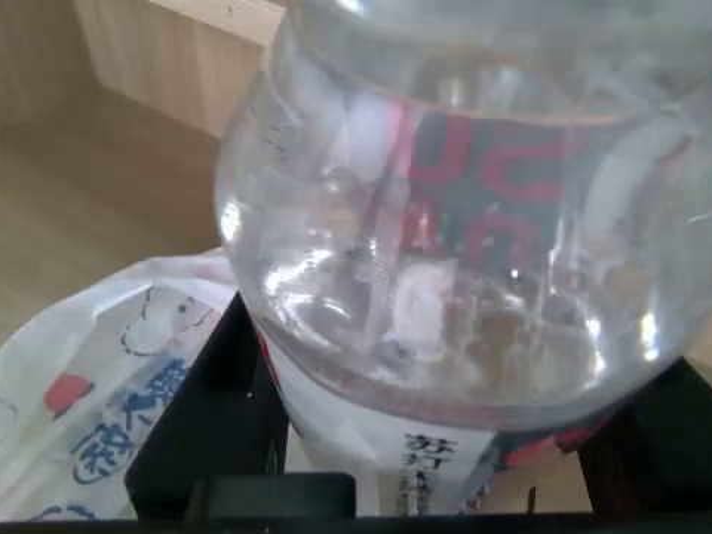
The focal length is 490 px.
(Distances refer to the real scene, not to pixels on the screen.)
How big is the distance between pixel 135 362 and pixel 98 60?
449mm

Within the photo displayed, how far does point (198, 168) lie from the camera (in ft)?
1.855

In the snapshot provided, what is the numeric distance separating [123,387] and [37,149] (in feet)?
1.189

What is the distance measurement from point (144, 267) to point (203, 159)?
10.15 inches

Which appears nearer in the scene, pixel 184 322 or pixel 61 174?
pixel 184 322

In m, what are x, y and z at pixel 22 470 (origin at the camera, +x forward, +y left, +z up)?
(0.309, 0.208, -0.128)

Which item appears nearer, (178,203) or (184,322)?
(184,322)

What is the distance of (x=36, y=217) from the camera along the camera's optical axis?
19.21 inches

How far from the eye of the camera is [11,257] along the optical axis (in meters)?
0.454

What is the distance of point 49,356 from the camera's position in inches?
12.93

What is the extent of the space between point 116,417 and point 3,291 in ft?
0.596

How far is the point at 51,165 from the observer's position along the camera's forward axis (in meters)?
0.540

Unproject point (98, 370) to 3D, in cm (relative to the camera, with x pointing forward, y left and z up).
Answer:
(33.8, 17.6, -7.1)

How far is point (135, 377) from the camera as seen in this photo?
0.347 meters

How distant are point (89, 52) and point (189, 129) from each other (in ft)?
0.497

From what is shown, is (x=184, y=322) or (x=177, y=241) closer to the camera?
(x=184, y=322)

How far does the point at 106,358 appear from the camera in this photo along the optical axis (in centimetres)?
33.9

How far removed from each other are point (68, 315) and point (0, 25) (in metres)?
0.372

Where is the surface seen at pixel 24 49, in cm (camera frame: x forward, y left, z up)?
(54.0, 36.3, 23.8)

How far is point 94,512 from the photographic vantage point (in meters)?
0.325

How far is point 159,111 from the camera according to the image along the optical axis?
2.031 ft
